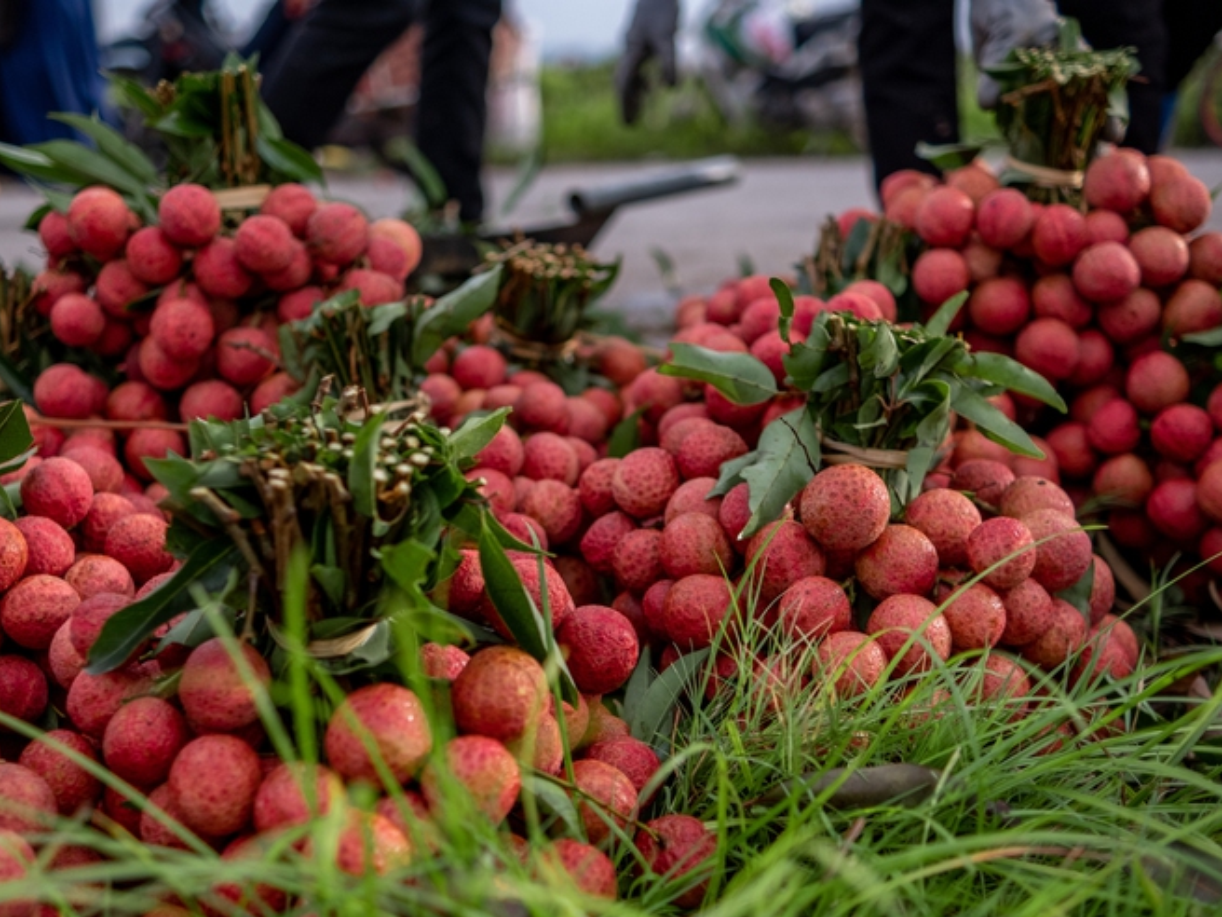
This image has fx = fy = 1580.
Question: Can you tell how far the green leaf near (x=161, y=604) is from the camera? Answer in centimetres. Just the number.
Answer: 53.4

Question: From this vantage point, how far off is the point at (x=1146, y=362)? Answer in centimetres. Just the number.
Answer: 77.5

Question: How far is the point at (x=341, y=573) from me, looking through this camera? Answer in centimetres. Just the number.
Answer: 52.3

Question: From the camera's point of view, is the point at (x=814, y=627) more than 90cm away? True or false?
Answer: false

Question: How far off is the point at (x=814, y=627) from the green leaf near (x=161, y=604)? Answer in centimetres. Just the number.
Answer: 25.9

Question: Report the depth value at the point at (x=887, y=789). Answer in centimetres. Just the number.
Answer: 55.7

